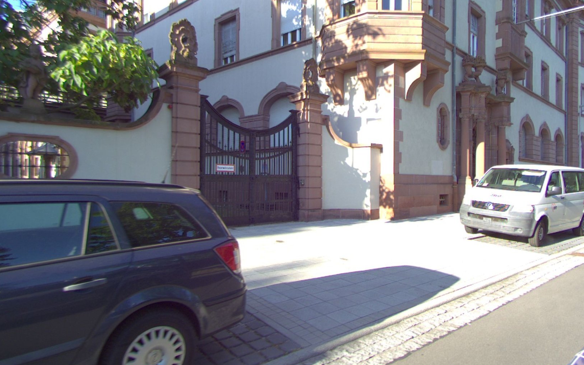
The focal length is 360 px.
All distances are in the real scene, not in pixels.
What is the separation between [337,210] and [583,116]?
94.4 feet

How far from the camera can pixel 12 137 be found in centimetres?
695

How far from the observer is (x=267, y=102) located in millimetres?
15894

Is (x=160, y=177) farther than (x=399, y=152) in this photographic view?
No

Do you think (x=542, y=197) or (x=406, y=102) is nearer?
(x=542, y=197)

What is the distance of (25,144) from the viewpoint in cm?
714

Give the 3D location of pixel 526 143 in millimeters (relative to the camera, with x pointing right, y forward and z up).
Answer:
(15006, 22481, 2384)

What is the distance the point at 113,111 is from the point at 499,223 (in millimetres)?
24041

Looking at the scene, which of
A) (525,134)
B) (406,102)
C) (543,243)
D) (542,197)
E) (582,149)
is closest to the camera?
(542,197)

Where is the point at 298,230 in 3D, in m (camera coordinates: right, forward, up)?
(0.19, 10.09, -1.29)

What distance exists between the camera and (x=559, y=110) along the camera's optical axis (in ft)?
87.1

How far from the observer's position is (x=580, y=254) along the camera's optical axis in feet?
25.2

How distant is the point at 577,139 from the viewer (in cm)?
2803

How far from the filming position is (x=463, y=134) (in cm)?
1511

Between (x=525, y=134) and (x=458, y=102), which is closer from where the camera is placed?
(x=458, y=102)

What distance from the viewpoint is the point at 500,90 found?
55.8ft

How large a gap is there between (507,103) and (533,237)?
10880 mm

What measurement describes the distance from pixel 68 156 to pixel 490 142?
17.4m

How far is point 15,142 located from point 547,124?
94.4 ft

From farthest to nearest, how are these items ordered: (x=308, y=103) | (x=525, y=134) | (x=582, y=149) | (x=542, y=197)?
(x=582, y=149) → (x=525, y=134) → (x=308, y=103) → (x=542, y=197)

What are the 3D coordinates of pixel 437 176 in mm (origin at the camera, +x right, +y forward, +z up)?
(5728, 13897, 227)

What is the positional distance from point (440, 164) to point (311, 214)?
239 inches

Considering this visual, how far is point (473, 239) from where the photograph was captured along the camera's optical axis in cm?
928
